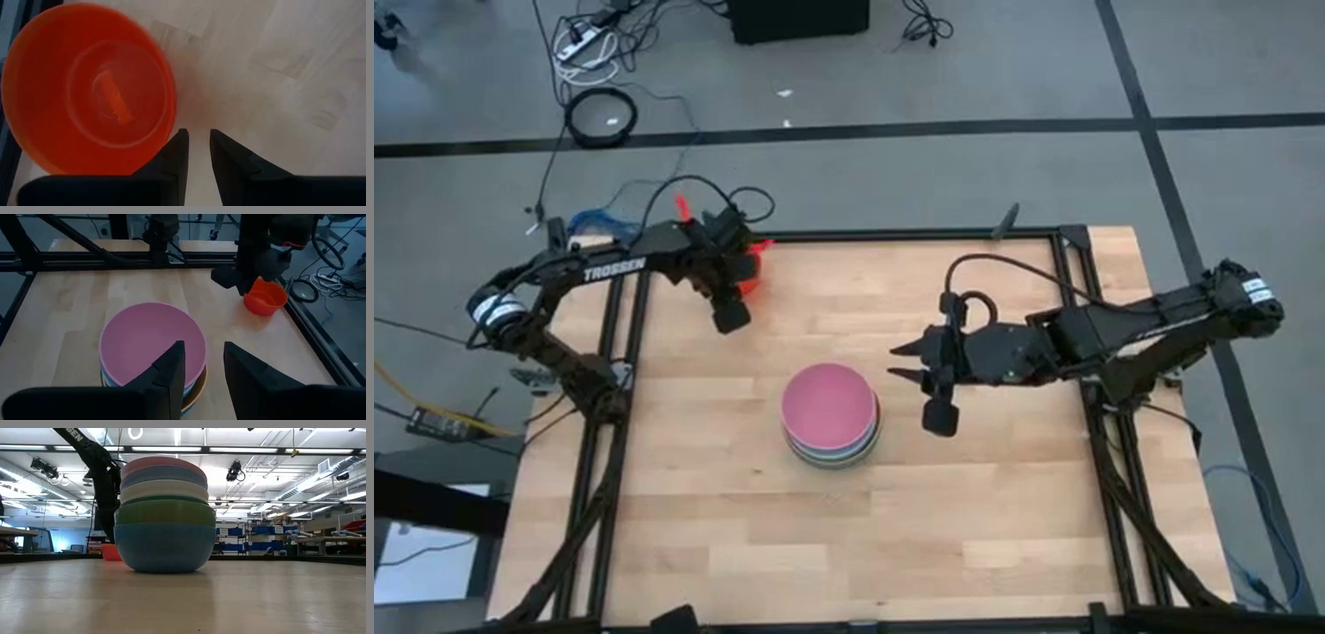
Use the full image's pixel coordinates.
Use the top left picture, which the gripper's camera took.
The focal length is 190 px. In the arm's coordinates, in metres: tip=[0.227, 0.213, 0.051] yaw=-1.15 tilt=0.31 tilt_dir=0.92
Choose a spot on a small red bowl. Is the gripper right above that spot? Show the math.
Small red bowl: at (85, 86)
Going straight down, the gripper lands at: (205, 122)
Error right in the picture ≈ -0.105 m
Error up in the picture ≈ 0.032 m
Picture right, in the arm's axes = (cos(yaw), sin(yaw)) = (cos(-1.15), sin(-1.15)) = (0.408, -0.913)
Picture up, in the arm's axes = (-sin(yaw), cos(yaw)) = (0.913, 0.408)
Move = error right × picture right + error up × picture up = -0.105 × (0.408, -0.913) + 0.032 × (0.913, 0.408) = (-0.014, 0.109) m
New position = tip + move = (0.227, 0.213) + (-0.014, 0.109) = (0.213, 0.322) m
Length of the move = √((-0.014)² + 0.109²) = 0.110 m
Lined up (within 0.02 m)? 0.110 ≥ 0.02, so no
